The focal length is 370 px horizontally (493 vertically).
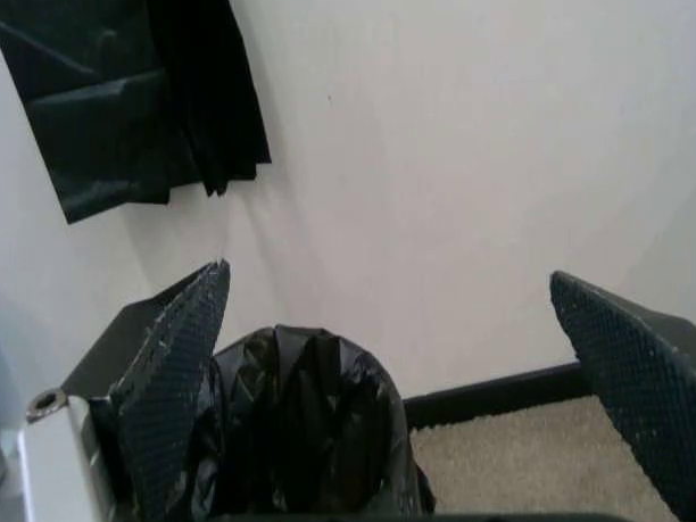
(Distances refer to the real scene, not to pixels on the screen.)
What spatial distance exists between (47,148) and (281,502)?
1.381 ft

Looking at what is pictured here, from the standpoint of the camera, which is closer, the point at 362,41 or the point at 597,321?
the point at 597,321

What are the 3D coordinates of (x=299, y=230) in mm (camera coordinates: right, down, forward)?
(-74, -35, 559)

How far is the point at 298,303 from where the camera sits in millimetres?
595

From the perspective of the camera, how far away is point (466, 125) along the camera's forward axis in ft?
1.671

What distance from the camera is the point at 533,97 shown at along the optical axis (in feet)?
1.627

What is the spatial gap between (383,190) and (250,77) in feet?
0.699

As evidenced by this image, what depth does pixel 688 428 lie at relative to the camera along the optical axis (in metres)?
0.073

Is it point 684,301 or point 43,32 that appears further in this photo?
point 684,301

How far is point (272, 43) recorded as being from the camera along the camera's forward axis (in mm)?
486

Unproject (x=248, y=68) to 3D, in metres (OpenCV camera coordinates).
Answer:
(-0.121, -0.175, 0.445)

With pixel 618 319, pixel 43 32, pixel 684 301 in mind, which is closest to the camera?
pixel 618 319

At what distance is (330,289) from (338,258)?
0.136ft

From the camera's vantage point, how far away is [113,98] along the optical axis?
464mm

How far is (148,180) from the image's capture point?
50.5 cm

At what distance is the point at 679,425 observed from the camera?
0.075 meters

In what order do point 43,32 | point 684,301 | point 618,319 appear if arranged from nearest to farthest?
point 618,319 < point 43,32 < point 684,301

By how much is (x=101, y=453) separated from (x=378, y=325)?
0.551m

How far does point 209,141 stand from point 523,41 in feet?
1.328

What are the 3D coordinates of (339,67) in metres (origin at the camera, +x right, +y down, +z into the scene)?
(-0.012, -0.193, 0.494)

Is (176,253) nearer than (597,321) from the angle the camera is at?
No

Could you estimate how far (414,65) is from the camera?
1.607 feet

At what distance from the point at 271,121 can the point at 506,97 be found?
12.61 inches
